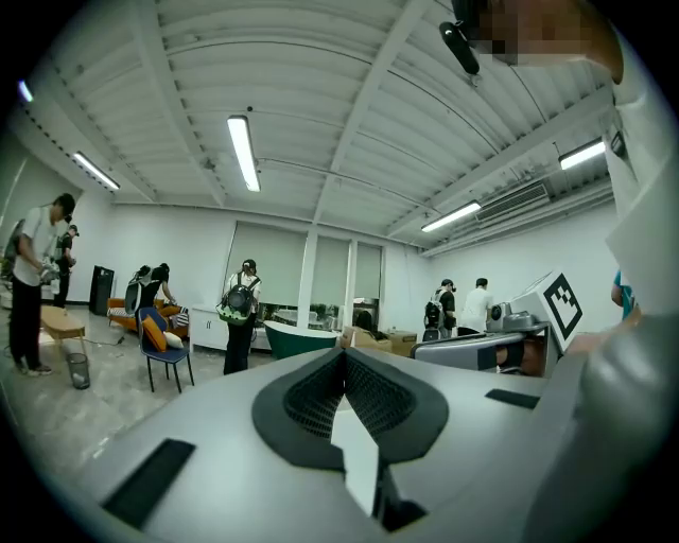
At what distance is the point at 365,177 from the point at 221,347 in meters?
3.491

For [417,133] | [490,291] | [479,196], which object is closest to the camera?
[417,133]

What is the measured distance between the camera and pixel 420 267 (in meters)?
4.177

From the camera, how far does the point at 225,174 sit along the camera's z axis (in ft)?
6.745

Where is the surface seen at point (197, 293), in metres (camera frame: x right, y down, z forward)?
(-2.834, 0.446, 2.531)

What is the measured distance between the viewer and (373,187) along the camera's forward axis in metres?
2.029

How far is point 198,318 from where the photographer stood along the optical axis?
2.036 metres

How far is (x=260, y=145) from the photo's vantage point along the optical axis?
159.9 cm

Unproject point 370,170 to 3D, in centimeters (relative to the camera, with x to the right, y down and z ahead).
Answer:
(40.8, -140.1, 199.8)

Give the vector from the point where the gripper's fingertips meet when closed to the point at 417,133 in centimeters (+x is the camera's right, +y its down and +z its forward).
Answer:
(80.9, -153.8, 120.2)

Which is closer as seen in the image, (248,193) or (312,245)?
(248,193)

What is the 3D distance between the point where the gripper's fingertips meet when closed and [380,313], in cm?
380.8

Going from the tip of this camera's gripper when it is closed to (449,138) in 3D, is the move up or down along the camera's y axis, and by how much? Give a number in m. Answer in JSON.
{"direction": "up", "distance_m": 1.511}

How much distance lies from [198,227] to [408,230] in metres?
4.715

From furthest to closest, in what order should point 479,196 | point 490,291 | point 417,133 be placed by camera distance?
point 490,291 > point 479,196 > point 417,133

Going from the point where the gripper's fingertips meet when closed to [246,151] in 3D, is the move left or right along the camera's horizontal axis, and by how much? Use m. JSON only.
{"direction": "left", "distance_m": 1.017}

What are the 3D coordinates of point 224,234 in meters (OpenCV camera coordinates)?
(-2.427, -0.746, 2.859)

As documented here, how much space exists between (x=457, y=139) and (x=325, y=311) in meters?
3.542

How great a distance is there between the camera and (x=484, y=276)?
2770 mm

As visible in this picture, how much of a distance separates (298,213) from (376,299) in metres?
2.623

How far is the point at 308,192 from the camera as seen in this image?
2.617 m

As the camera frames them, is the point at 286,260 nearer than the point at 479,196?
No

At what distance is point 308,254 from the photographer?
3353mm

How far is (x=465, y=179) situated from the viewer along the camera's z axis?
1.717 m

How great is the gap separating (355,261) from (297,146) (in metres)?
2.526

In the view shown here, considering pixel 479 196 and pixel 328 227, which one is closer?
pixel 479 196

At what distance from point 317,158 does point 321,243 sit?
6.279 ft
